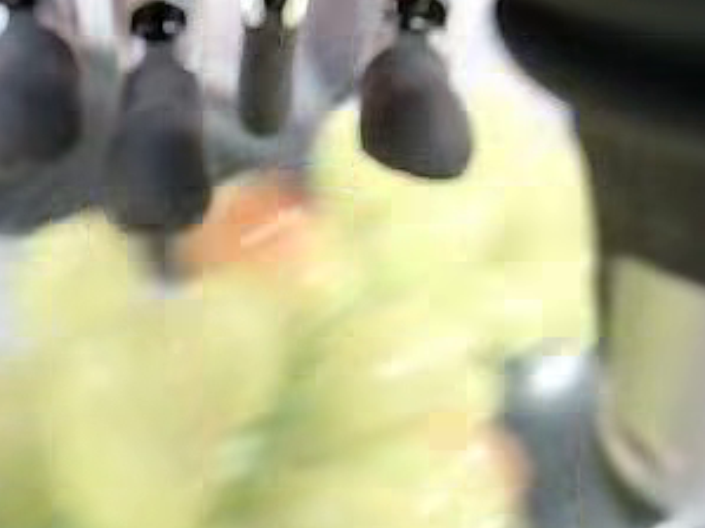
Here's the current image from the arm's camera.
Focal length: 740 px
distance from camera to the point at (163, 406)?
0.09 metres
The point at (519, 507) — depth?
0.20 metres
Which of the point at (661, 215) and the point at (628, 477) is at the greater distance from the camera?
The point at (628, 477)
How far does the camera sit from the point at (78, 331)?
0.09 metres
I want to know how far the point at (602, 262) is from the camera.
0.08 metres
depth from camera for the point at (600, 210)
0.07 metres
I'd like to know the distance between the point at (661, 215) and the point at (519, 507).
0.15 metres
